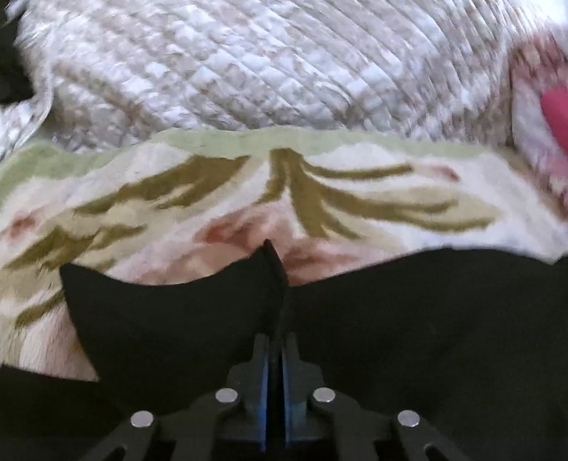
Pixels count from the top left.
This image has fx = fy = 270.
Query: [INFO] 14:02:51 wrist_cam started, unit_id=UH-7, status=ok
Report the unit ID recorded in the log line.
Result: The unit ID is UH-7.
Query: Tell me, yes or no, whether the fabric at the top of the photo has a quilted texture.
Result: Yes, it's quilted.
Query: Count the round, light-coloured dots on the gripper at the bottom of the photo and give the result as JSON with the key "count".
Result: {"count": 4}
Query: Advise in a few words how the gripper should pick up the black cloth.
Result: Pinch a raised fold, lift gently.
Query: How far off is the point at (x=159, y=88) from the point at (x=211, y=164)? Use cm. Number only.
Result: 16.2
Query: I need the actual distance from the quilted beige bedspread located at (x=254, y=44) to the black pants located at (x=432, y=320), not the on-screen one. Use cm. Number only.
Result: 38.2
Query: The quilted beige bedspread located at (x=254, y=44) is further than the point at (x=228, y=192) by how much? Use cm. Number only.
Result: 6.6
